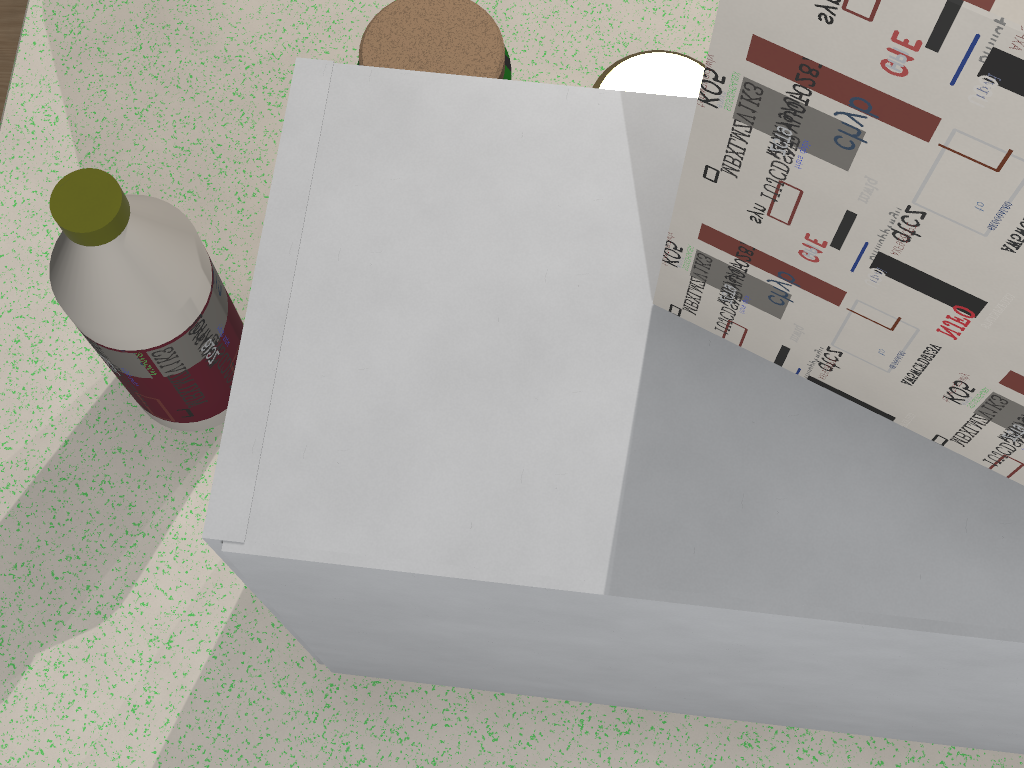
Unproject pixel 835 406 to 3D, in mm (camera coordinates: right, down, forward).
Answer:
(109, 8, 468)

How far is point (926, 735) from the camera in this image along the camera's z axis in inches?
26.50

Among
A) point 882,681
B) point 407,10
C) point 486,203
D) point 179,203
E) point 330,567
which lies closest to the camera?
point 330,567

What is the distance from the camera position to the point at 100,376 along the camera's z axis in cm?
76.9

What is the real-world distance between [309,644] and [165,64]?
1.281 feet

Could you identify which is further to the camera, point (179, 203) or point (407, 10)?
point (179, 203)

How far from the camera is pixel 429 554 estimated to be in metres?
0.452

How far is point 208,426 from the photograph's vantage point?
75.5 centimetres

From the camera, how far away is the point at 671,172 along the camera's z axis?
49.8 cm

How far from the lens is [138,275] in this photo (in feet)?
1.991

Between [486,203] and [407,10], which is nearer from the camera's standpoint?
[486,203]

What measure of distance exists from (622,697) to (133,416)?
306mm

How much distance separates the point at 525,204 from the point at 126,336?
22.6 centimetres

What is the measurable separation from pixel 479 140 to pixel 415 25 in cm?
23.3

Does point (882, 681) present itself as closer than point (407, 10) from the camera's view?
Yes

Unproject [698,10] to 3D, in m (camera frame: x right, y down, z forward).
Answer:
(0.113, -0.227, 0.846)

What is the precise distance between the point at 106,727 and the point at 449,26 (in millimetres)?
397

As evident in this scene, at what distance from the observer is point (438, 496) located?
18.05 inches

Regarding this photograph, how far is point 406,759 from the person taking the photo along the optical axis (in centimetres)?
69.8

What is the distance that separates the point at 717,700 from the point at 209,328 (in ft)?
0.973

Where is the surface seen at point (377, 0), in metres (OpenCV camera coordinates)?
(-0.082, -0.234, 0.850)

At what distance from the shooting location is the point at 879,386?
44.7cm

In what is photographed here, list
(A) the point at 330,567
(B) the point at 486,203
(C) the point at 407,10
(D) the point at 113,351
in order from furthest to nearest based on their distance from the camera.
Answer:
(C) the point at 407,10 → (D) the point at 113,351 → (B) the point at 486,203 → (A) the point at 330,567
